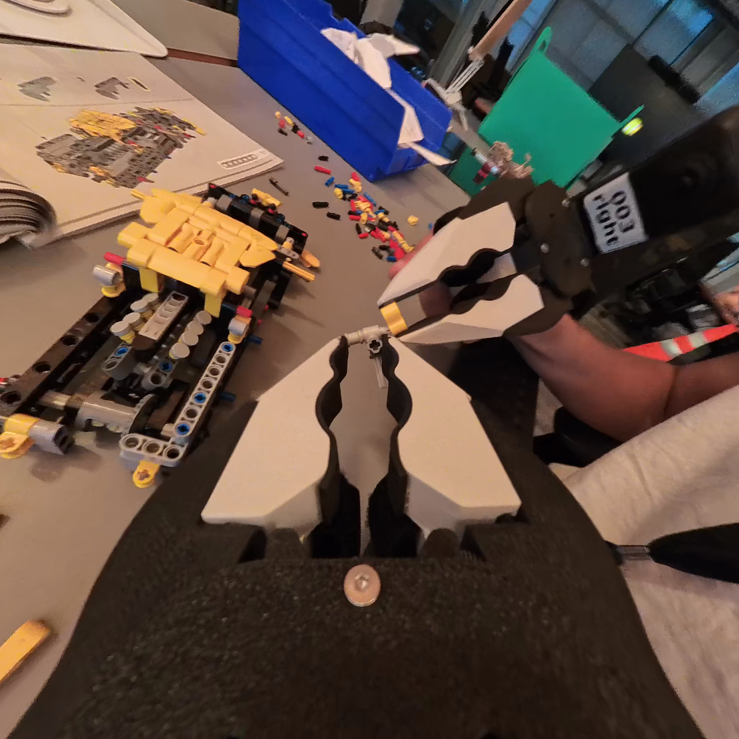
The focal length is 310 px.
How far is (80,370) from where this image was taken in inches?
6.09

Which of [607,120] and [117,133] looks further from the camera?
[607,120]

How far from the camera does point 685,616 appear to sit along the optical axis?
168mm

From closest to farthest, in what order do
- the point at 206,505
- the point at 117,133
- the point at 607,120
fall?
1. the point at 206,505
2. the point at 117,133
3. the point at 607,120

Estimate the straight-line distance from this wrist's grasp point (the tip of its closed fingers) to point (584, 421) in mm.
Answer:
364

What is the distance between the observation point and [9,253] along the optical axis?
0.578 feet

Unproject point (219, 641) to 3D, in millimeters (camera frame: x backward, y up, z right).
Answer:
(-44, -38, -21)

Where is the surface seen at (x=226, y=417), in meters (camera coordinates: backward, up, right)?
(-0.184, -0.029, -0.085)

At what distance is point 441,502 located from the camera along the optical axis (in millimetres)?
67

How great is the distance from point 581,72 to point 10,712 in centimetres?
725.6

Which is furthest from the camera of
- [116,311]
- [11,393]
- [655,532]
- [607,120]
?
[607,120]

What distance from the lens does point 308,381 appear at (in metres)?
0.103

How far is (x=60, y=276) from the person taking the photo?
0.183 m

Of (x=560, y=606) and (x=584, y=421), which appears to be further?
(x=584, y=421)

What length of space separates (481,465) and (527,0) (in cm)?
175.2

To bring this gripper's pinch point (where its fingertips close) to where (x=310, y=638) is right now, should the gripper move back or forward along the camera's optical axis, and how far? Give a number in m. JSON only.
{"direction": "back", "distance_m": 0.109}

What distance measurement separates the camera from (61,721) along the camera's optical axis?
40mm

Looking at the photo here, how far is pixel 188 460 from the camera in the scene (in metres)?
0.075

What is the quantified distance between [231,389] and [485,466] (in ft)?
0.548

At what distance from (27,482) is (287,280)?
173 millimetres

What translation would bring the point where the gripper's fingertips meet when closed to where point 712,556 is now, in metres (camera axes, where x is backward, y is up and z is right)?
(-0.014, -0.115, 0.184)

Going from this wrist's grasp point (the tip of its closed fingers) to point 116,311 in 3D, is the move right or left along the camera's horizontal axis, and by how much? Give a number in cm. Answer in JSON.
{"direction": "left", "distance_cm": 13.5}

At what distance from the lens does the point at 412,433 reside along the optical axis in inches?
3.28

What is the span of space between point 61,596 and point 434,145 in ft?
2.290

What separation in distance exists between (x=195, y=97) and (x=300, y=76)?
0.152 metres

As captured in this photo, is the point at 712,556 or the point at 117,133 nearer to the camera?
the point at 712,556

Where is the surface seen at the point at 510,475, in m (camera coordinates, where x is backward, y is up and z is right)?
(-0.072, -0.025, 0.033)
